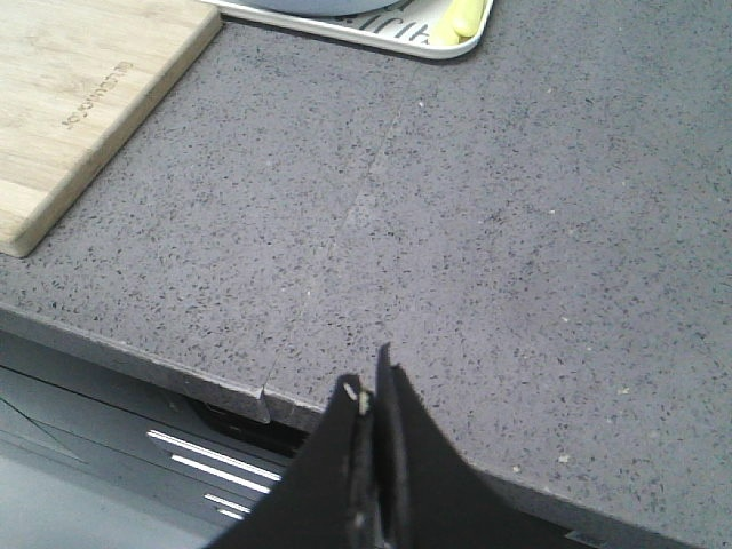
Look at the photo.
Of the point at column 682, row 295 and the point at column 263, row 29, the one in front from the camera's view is the point at column 682, row 295.
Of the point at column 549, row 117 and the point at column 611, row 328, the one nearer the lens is the point at column 611, row 328.
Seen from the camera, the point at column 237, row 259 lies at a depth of thirty-one centimetres.
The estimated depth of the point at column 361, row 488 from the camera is eight centimetres.
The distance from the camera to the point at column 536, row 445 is twenty-six centimetres.
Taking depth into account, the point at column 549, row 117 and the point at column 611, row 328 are sixteen centimetres apart.
